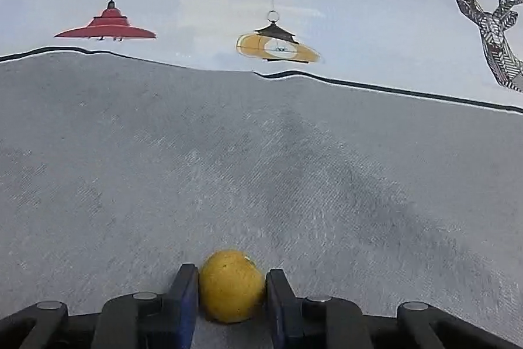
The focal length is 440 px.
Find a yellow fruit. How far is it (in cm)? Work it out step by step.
Position in the image: (232, 285)
Endpoints: (231, 249), (231, 322)
Size in pixels = 322 - 249 = 73 px
Actual size ≈ 2.3 cm
Depth = focal length × actual size / size in pixels = 440 × 2.3 / 73 = 13.9 cm
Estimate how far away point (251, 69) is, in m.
0.285
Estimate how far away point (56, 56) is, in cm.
27.8
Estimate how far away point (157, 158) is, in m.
0.209
